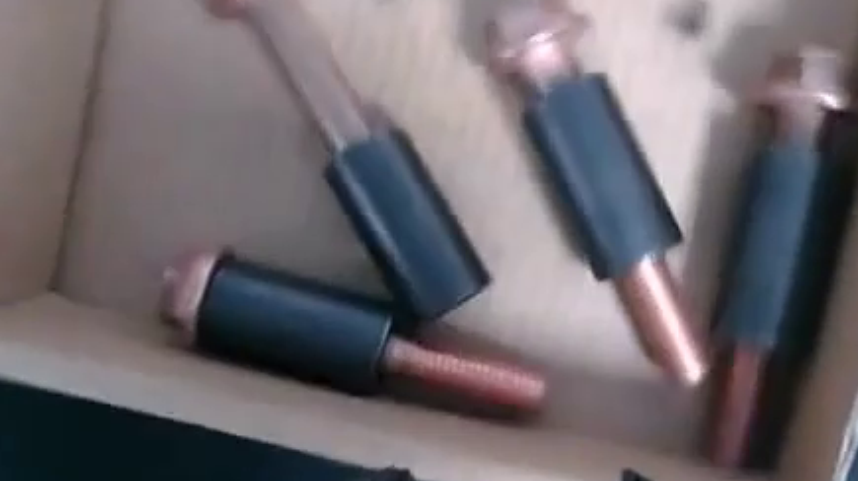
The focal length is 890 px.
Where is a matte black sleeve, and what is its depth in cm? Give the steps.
Position in the image: (582, 137)
Edges: (557, 83), (640, 260)
Apparent span = sqrt((640 - 557)**2 + (260 - 83)**2) = 195 px
Real span ~ 3.8 cm
Depth = focal length * real span / apparent span = 890 * 3.8 / 195 = 17.3 cm
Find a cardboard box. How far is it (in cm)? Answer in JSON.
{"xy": [109, 131], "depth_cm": 18.9}
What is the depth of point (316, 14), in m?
0.18
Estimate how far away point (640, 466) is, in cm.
17.5
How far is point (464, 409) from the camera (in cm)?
18.6
